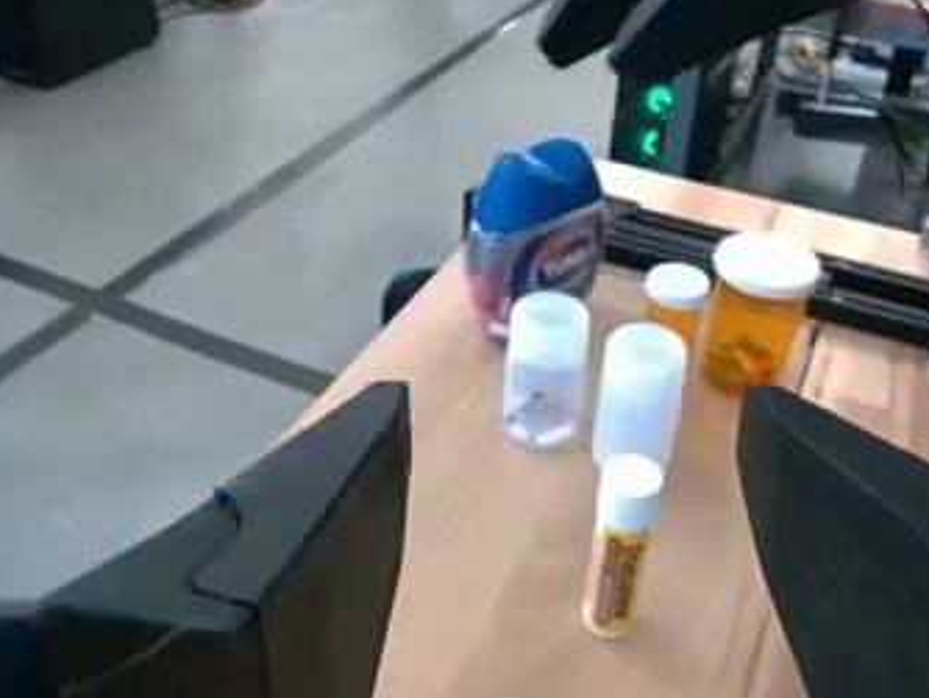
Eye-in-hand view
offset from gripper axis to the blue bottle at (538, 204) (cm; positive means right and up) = 0.2, -5.6
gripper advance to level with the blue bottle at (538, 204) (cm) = 29.9
